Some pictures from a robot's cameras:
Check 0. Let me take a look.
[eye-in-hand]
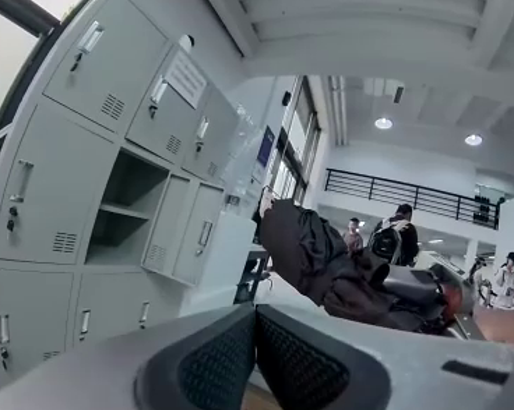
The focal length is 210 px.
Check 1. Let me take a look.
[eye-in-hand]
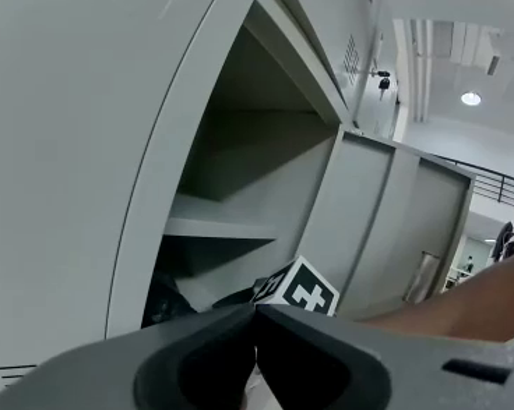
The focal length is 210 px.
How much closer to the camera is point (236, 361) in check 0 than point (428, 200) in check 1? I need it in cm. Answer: 21.5 centimetres
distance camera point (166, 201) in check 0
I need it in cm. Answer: 83.7 centimetres
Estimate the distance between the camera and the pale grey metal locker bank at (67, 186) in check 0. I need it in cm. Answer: 48.7 centimetres
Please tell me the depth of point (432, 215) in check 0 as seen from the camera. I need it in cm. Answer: 525.2 centimetres
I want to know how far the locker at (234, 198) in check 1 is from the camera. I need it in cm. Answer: 47.2 centimetres
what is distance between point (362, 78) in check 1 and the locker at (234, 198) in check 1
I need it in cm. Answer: 36.8 centimetres
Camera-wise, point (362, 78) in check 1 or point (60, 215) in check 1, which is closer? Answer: point (60, 215) in check 1
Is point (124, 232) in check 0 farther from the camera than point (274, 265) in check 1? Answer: yep
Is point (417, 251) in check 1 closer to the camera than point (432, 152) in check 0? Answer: yep
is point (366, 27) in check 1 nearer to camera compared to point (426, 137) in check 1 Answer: yep
